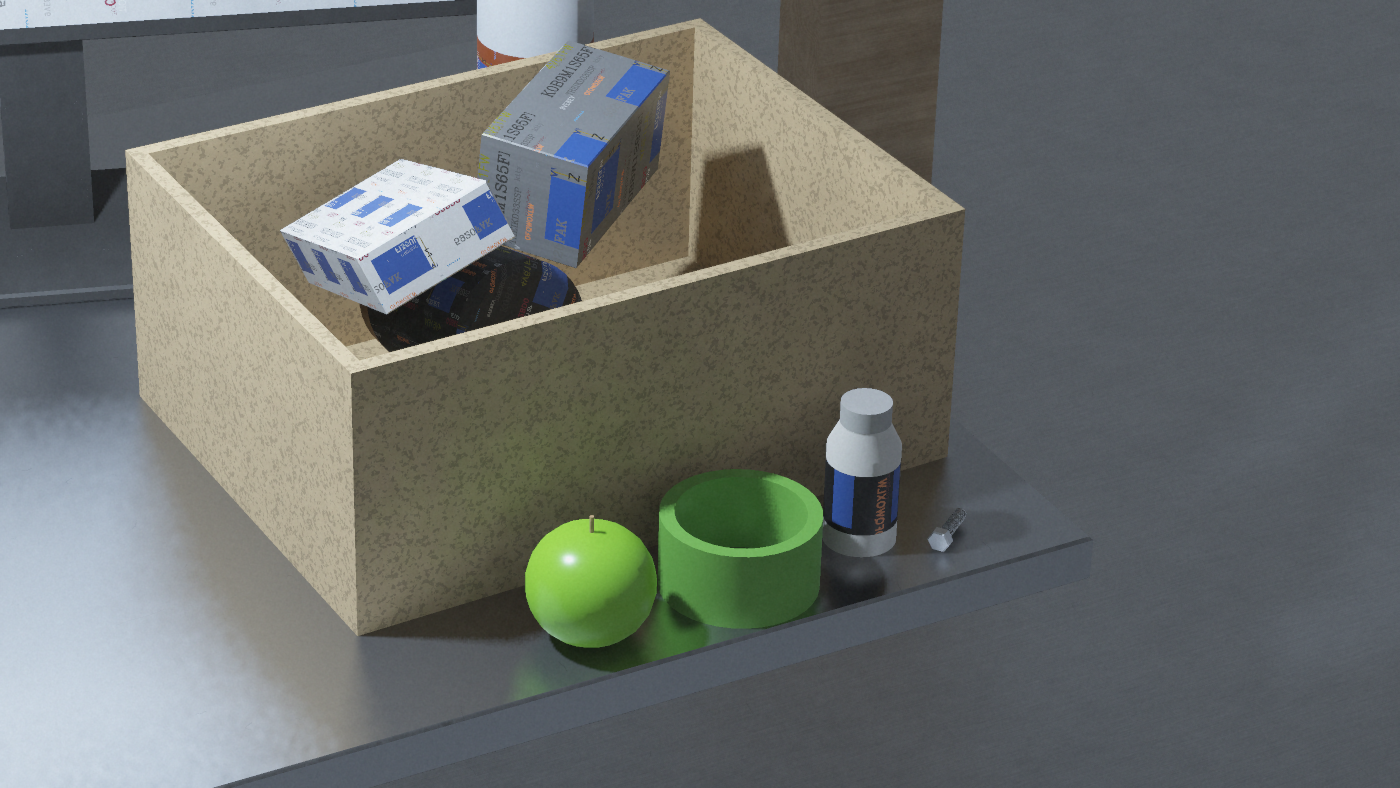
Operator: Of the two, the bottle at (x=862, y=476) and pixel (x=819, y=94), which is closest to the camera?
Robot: Comparing the bottle at (x=862, y=476) and pixel (x=819, y=94), the smaller distance from the camera belongs to the bottle at (x=862, y=476).
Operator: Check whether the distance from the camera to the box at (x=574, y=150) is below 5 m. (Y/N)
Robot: Y
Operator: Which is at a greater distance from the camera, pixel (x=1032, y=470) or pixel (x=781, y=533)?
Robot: Of the two, pixel (x=1032, y=470) and pixel (x=781, y=533), the farther is pixel (x=1032, y=470).
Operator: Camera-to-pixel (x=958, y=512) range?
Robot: The range from the camera to pixel (x=958, y=512) is 2.16 m.
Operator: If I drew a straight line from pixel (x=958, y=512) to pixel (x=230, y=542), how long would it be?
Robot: The Euclidean distance from pixel (x=958, y=512) to pixel (x=230, y=542) measures 0.43 m.
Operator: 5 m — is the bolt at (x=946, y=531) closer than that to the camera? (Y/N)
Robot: Y
